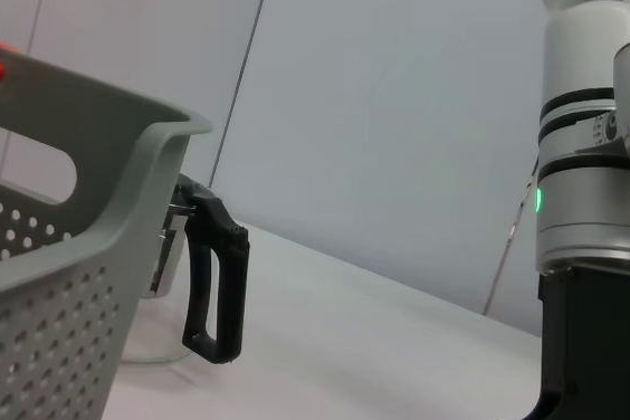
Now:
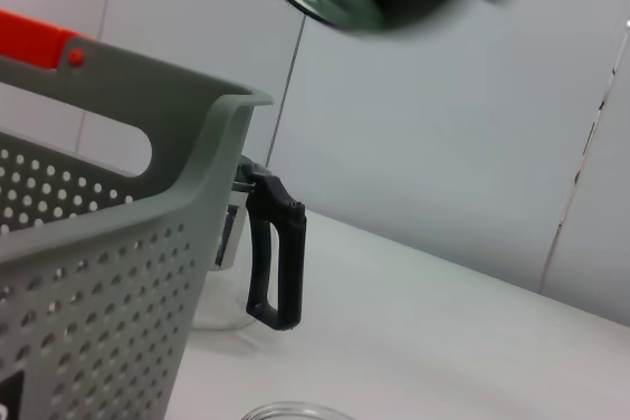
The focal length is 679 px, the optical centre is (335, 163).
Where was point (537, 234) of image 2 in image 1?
[485, 254]
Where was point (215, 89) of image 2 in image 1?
[147, 114]
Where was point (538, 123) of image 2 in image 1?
[488, 143]
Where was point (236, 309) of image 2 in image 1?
[172, 340]
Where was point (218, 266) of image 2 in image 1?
[153, 293]
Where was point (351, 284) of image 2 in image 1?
[295, 307]
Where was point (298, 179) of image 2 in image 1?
[244, 194]
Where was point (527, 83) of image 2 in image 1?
[477, 103]
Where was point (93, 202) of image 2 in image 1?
[10, 231]
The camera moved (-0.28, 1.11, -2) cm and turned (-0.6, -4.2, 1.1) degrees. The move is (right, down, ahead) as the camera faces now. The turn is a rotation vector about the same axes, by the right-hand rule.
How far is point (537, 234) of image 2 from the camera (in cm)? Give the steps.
In image 1: (485, 254)
Lens distortion: small
Corrected for the turn = (485, 254) rotated by (0.6, 4.2, -1.1) degrees = (540, 245)
Parallax in y = 245 - 234 = 11 px
Pixels from centre = 245 - 163 = 82 px
Depth = (focal length * move down - pixels from centre * move ahead) / parallax = (679 * 1.11 - 82 * (-2)) / 11 = (753.69 - (-164)) / 11 = 917.69 / 11 = 83.4 cm
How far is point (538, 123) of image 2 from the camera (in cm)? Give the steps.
In image 1: (488, 143)
Lens distortion: small
Corrected for the turn = (488, 143) rotated by (0.6, 4.2, -1.1) degrees = (541, 132)
Parallax in y = 132 - 123 = 9 px, too small to triangulate
Estimated depth: about 80.8 cm
